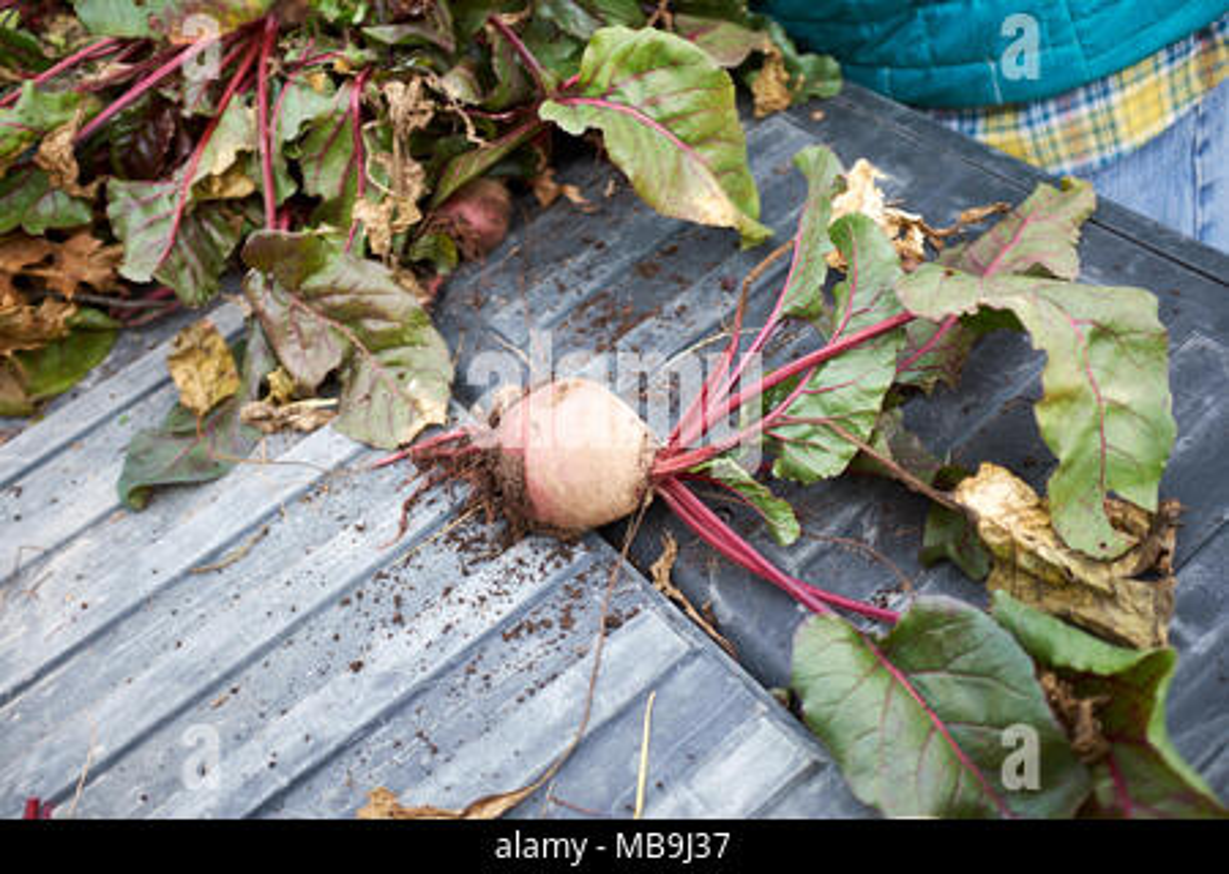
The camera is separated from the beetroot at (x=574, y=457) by 30.6 inches.
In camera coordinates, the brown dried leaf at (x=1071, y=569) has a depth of 28.1 inches.
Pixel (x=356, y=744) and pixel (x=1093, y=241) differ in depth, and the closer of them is pixel (x=356, y=744).
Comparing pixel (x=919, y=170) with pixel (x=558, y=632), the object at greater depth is pixel (x=919, y=170).
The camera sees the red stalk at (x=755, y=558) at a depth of 29.8 inches.
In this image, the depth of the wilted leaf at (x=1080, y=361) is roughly 27.9 inches.
